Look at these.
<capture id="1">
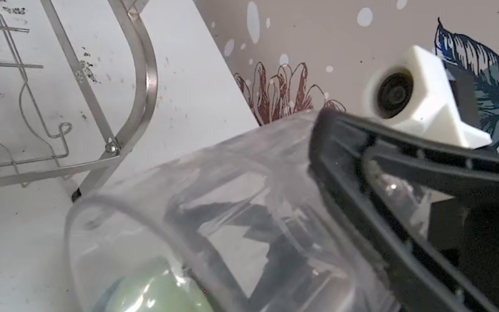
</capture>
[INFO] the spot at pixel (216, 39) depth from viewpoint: 0.809 metres
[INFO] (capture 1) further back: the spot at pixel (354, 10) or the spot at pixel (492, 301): the spot at pixel (354, 10)
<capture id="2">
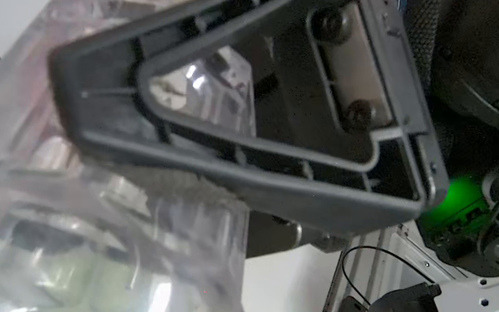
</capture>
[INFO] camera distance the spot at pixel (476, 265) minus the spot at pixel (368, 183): 0.121 metres
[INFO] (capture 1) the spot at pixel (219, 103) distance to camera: 0.629 metres
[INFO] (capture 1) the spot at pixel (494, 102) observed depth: 0.562 metres
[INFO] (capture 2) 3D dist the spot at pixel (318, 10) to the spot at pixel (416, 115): 0.032 metres
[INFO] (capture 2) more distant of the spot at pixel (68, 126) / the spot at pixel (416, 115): the spot at pixel (416, 115)
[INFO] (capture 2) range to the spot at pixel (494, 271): 0.215 metres
